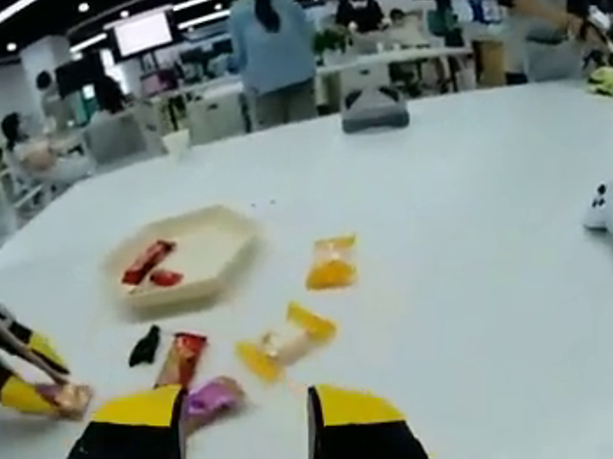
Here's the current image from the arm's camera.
> Estimate the distance from the camera to the tray located at (207, 240).
About 503 mm
> Estimate the distance from the camera to the spot at pixel (41, 452).
About 212 mm
> Estimate the distance from the camera to the spot at pixel (186, 353).
About 301 mm
> Estimate the distance from the camera to the spot at pixel (386, 32).
About 3539 mm
> Estimate the distance from the camera to the spot at pixel (337, 125).
About 969 mm
> Estimate the distance from the camera to the spot at pixel (258, 246).
About 477 mm
> From the camera's point of view, is the spot at pixel (97, 249) or the spot at pixel (223, 400) farther away?
The spot at pixel (97, 249)
